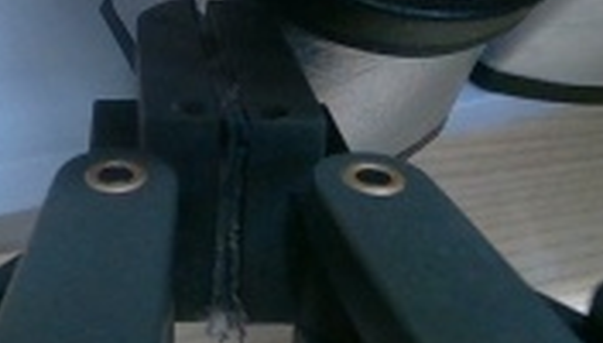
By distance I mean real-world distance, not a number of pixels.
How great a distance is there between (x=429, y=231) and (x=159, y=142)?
0.03 m

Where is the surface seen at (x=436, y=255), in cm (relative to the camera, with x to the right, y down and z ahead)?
(1.1, 0.7, 7.0)

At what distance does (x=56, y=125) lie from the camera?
0.413ft

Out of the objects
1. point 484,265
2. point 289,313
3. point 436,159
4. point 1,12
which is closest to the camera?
point 484,265

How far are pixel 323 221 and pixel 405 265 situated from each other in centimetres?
1.1

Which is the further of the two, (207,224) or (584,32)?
(584,32)

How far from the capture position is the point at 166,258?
0.07 m

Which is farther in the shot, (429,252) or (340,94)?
(340,94)

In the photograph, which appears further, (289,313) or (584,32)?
(584,32)

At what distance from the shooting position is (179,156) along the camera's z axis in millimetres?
83

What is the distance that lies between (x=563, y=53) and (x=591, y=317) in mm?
87

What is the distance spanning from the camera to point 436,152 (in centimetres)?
16.0

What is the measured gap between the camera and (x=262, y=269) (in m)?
0.09

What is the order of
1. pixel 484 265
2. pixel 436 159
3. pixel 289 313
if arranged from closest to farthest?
pixel 484 265 < pixel 289 313 < pixel 436 159

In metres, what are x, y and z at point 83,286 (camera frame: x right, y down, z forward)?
(-0.018, 0.010, 0.061)

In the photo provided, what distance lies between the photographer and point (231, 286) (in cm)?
8.8

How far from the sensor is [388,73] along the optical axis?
0.309ft

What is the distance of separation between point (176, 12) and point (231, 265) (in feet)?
0.12

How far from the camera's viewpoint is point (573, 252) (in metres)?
0.16

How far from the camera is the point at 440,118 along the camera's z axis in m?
0.12

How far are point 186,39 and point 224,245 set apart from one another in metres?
0.03

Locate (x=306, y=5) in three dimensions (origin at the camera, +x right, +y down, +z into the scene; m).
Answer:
(0.000, -0.018, 0.081)
